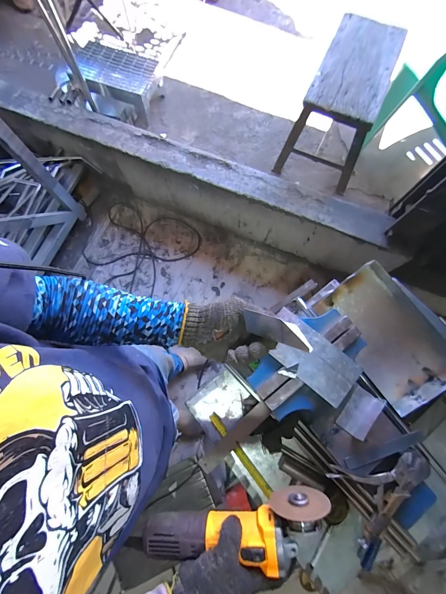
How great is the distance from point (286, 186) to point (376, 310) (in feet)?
2.06

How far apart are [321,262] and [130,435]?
4.033ft

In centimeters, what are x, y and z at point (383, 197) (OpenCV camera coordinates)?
(72.5, -45.0, 123.4)

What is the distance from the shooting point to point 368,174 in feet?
4.27

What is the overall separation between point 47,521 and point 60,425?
7.1 centimetres

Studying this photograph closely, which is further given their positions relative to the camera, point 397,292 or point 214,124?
point 214,124

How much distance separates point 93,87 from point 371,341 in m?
1.55

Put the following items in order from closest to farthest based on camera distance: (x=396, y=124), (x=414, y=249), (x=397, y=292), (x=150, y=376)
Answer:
(x=150, y=376), (x=397, y=292), (x=414, y=249), (x=396, y=124)

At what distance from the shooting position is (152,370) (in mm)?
575

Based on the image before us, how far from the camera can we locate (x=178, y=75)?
5.010 ft

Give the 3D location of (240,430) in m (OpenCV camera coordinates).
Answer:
(0.049, 0.375, 0.769)

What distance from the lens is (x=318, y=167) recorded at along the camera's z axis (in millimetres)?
1278

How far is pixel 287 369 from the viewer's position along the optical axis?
0.57m

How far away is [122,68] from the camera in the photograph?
122.3 centimetres

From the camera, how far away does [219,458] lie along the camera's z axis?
0.77 m

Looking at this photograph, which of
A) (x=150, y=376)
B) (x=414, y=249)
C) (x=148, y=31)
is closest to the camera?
(x=150, y=376)

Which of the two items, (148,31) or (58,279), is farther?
(148,31)

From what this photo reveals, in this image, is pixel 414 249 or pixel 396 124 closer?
pixel 414 249

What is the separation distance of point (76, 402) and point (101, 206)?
148.8 cm

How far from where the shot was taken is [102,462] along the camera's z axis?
11.56 inches

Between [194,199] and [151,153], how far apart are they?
10.45 inches

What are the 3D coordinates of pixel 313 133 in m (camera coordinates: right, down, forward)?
(0.436, -0.790, 1.321)

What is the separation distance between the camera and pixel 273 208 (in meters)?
1.13
